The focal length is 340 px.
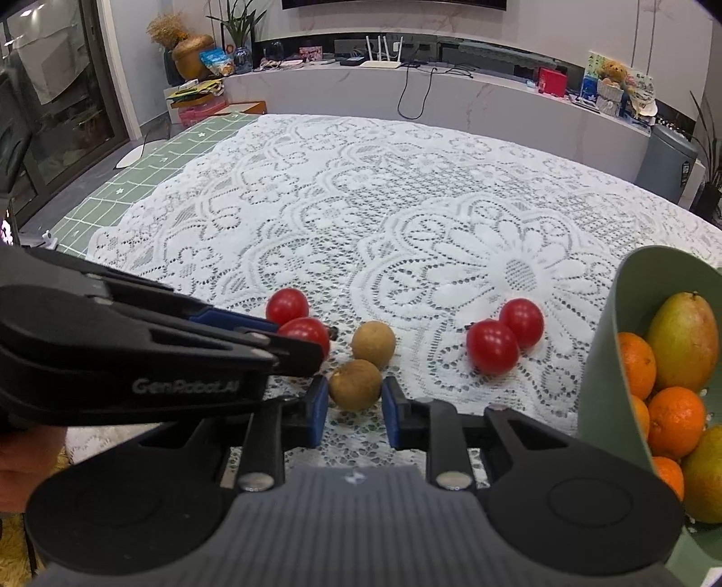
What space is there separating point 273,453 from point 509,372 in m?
0.170

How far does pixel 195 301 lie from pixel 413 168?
1.015 feet

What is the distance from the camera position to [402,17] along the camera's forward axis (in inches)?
51.32

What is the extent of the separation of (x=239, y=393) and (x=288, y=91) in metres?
2.008

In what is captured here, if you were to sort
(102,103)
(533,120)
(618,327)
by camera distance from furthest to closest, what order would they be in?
(102,103)
(533,120)
(618,327)

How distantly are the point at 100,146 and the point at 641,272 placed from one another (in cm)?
297.8

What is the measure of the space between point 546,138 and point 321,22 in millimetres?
1414

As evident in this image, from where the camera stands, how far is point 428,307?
23.2 cm

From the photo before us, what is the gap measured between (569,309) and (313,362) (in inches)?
7.83

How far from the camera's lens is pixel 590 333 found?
20.8 cm

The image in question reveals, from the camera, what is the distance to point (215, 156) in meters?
0.442

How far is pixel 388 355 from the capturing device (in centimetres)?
19.3

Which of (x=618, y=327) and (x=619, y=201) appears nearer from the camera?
(x=618, y=327)

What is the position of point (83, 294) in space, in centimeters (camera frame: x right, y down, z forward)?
(-10.0, -0.3, 9.4)

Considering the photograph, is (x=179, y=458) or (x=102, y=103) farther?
(x=102, y=103)

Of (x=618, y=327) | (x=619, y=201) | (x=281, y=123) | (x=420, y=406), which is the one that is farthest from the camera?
(x=281, y=123)

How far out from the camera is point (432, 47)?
4.559 ft

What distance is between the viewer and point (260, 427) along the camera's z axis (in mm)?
79

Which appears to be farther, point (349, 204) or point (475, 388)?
point (349, 204)

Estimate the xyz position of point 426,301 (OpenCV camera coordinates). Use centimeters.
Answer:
(4.9, -0.2, 23.6)

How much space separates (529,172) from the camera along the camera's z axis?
14.71 inches

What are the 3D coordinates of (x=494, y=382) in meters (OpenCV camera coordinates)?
(0.084, 0.048, 0.189)

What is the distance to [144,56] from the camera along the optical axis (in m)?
1.679
